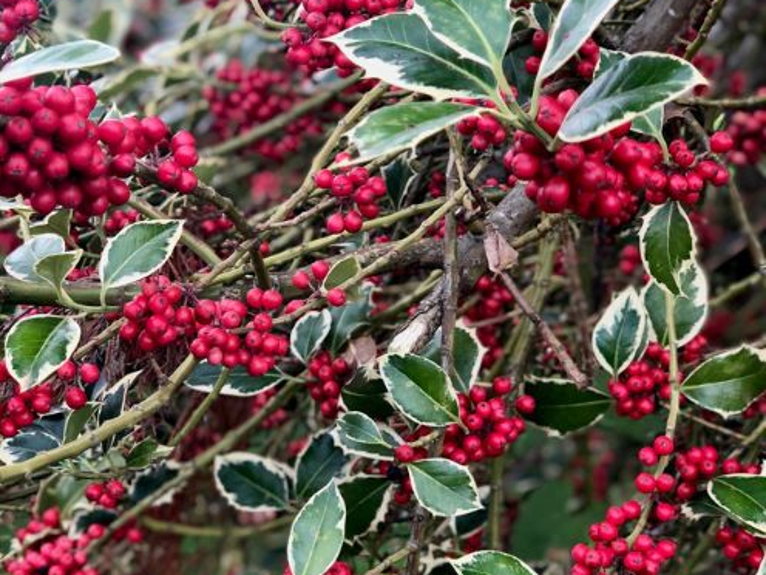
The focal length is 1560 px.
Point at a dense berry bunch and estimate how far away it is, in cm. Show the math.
Pixel: (604, 169)
Edges: (505, 156), (725, 183)
Size in the image = sqrt((725 - 505)^2 + (183 - 156)^2) = 222 px
True size ≈ 7.8 cm
Depth = focal length * true size / size in the image = 1560 * 7.8 / 222 = 54.8 cm
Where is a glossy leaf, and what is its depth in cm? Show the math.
Pixel: (413, 57)
Edges: (342, 31), (493, 88)
Size in the image = sqrt((493 - 342)^2 + (88 - 31)^2) = 161 px
True size ≈ 5.9 cm
Depth = focal length * true size / size in the image = 1560 * 5.9 / 161 = 57.2 cm
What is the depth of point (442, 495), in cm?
62.2
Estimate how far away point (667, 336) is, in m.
0.704
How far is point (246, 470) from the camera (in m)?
0.800
